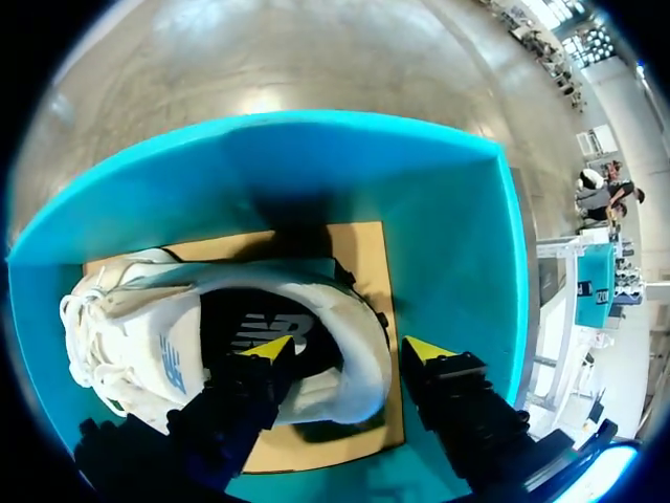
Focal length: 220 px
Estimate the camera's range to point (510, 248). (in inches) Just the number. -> 3.0
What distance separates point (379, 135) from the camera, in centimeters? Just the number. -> 6.0
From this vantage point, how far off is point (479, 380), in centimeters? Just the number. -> 6.3
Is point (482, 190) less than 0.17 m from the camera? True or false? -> True.
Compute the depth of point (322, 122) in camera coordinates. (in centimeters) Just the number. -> 5.1
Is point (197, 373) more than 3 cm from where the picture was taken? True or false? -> True.
